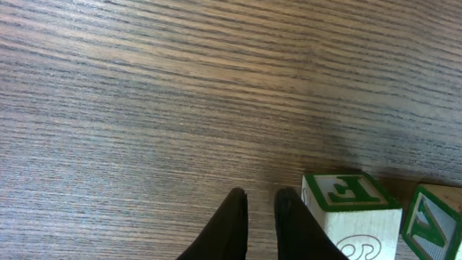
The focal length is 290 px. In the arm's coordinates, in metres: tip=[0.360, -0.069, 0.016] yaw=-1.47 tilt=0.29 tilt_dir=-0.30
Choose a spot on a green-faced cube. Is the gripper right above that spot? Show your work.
Green-faced cube: pixel (354, 209)
Going straight down, the gripper lands at: (256, 168)
Offset right in the image ≈ 0.034 m
Offset up in the image ≈ -0.006 m
Image right, in the arm's axes = (cos(yaw), sin(yaw)) = (cos(-1.47), sin(-1.47)) = (0.101, -0.995)
Image up, in the arm's axes = (-sin(yaw), cos(yaw)) = (0.995, 0.101)
Move = offset right * image right + offset up * image up = 0.034 * (0.101, -0.995) + (-0.006) * (0.995, 0.101) = (-0.003, -0.034) m
Target = tip + move = (0.360, -0.069) + (-0.003, -0.034) = (0.357, -0.103) m
Distance to move = sqrt((-0.003)^2 + (-0.034)^2) = 0.034 m
Lined up (within 0.02 m)? 0.034 >= 0.02, so no
